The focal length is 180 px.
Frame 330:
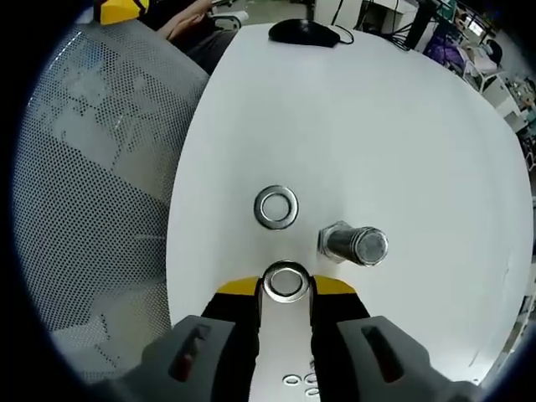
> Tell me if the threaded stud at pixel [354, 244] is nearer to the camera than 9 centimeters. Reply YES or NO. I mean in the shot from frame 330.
YES
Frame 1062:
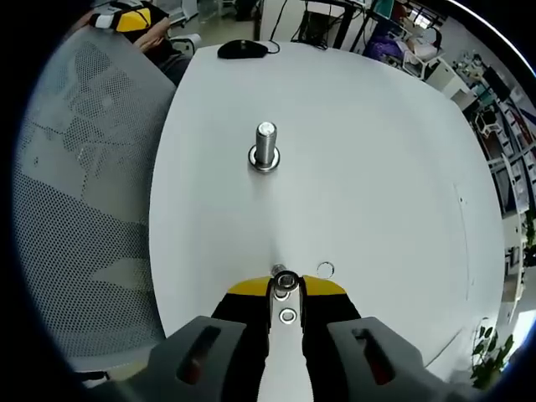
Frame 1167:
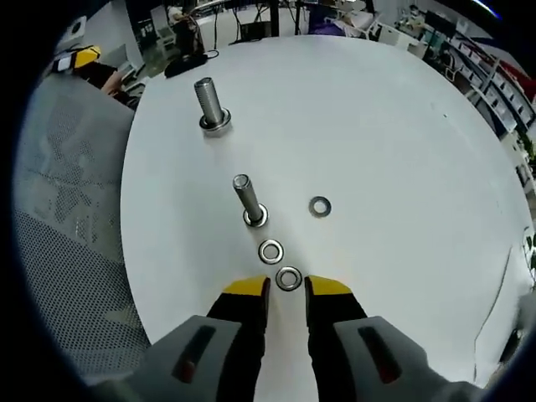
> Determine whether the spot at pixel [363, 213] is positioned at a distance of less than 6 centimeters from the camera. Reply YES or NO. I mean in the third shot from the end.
NO
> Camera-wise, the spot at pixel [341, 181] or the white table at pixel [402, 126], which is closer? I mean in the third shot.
The spot at pixel [341, 181]
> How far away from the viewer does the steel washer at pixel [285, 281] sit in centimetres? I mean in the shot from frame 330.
Approx. 13.1 centimeters
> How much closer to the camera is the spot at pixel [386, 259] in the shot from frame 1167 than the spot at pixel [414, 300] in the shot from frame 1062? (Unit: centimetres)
5.2 centimeters
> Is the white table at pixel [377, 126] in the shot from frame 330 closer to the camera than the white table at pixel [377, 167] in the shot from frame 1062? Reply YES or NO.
YES
